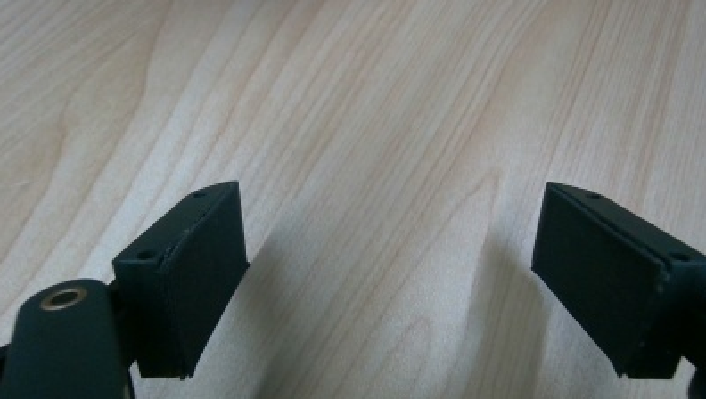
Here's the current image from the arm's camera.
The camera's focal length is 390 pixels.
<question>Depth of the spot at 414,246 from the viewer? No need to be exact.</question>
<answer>Approximately 4 in.</answer>
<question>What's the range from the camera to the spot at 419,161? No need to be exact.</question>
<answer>Approximately 5 in.</answer>
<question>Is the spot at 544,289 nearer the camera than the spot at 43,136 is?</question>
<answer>Yep.</answer>
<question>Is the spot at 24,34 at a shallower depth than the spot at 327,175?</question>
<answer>Nope.</answer>
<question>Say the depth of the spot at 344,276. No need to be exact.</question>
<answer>Approximately 4 in.</answer>
